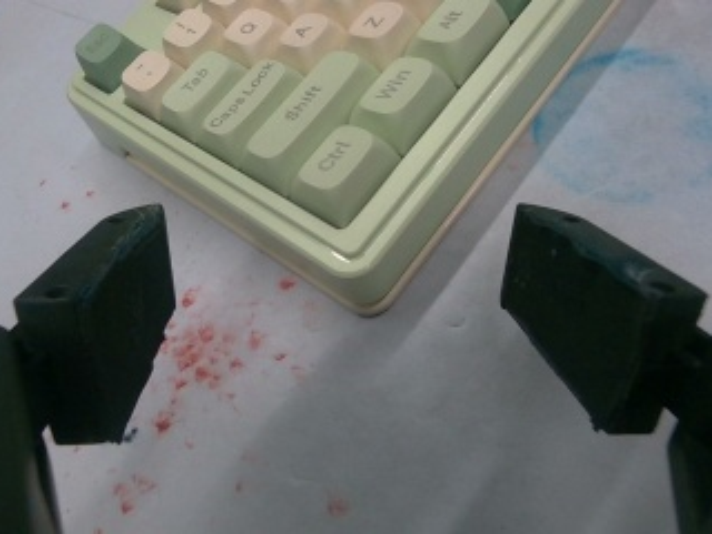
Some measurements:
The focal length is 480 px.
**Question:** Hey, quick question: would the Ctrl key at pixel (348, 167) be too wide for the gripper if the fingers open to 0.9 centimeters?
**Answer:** Yep.

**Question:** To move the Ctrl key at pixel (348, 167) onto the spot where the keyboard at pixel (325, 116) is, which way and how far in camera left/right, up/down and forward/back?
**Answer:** Left by 0.5 centimeters, then up by 1.5 centimeters, then forward by 1.1 centimeters.

